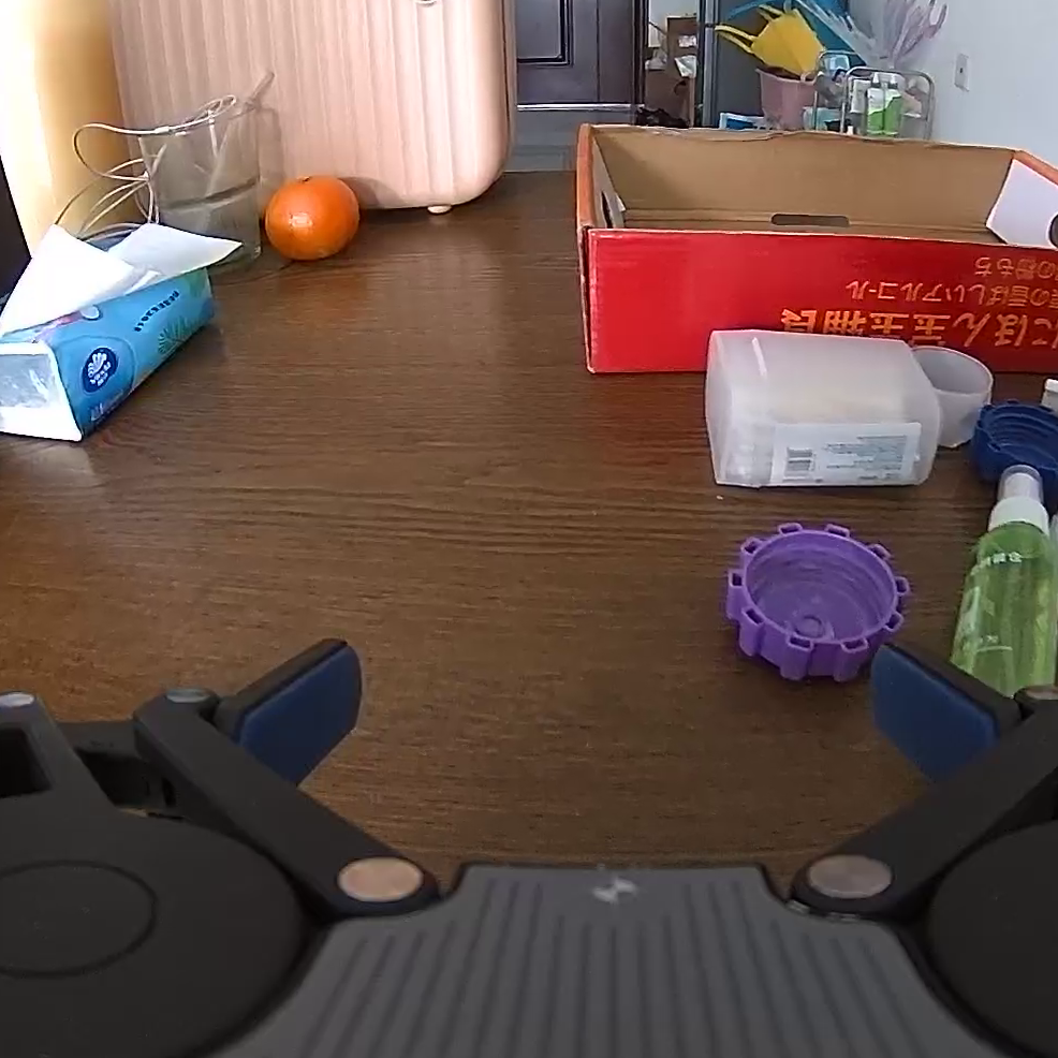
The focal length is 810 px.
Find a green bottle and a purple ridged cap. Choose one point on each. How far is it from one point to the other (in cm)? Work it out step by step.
Green bottle: at (1007, 627), depth: about 20.6 cm
Purple ridged cap: at (816, 598), depth: about 23.8 cm
Gap in the image plane: about 5.0 cm
Depth gap = 23.8 - 20.6 = 3.2 cm
Total distance = sqrt(gap in the image plane^2 + depth gap^2) = sqrt(5.0^2 + 3.2^2) = 5.9 cm
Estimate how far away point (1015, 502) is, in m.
0.255
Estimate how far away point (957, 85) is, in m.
1.746
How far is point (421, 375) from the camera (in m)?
0.374
